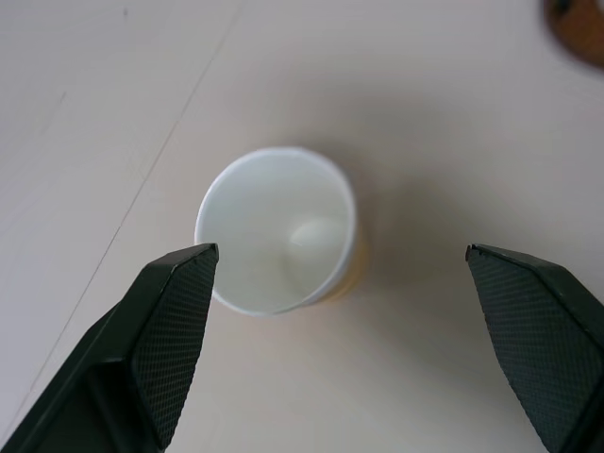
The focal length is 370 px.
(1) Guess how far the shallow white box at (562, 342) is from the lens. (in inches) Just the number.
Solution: Not in the image
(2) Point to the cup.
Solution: (278, 241)
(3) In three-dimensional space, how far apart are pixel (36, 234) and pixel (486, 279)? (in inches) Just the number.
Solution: 16.0
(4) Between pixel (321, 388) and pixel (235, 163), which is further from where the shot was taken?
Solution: pixel (321, 388)
